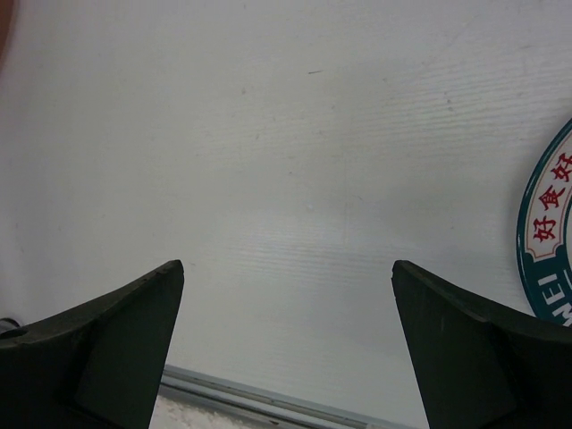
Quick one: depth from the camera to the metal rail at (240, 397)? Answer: 333 mm
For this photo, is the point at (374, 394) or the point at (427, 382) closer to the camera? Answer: the point at (427, 382)
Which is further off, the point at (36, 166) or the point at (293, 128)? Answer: the point at (36, 166)
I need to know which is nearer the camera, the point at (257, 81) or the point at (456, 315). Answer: the point at (456, 315)
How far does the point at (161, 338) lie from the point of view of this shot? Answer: 126 mm
